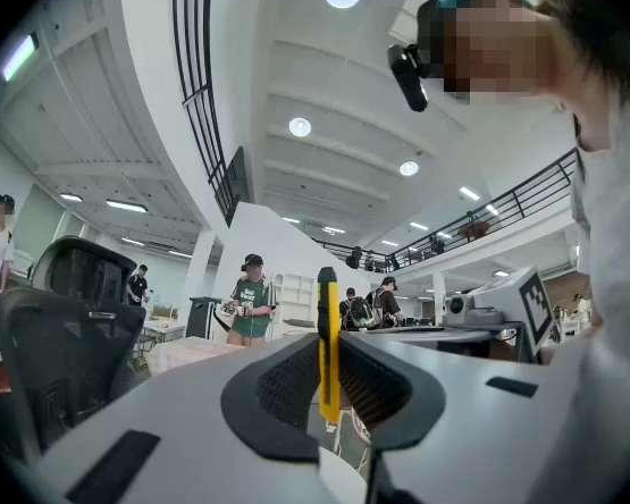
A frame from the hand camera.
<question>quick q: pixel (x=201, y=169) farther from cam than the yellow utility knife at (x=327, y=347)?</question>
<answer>yep</answer>
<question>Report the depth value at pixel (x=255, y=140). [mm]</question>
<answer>Estimated at 3815 millimetres.</answer>
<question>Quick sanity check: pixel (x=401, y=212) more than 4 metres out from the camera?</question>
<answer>yep</answer>
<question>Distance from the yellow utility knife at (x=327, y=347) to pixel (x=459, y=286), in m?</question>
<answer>Just about 6.353 metres.</answer>
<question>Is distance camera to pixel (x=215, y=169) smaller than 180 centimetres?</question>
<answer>nope</answer>
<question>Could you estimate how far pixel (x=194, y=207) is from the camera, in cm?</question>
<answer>About 232.8 centimetres.</answer>
